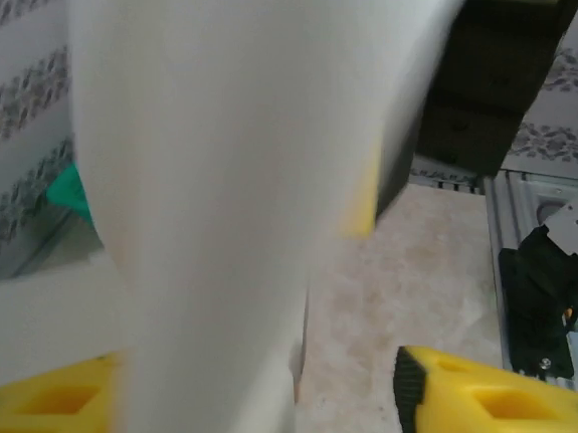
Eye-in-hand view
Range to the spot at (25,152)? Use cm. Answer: Around 62.2cm.
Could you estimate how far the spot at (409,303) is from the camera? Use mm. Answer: Around 572mm.
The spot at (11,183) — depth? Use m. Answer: Around 0.607m.
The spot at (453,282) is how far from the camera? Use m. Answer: Around 0.596m.
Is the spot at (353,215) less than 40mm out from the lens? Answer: No.
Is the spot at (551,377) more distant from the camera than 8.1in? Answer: Yes.
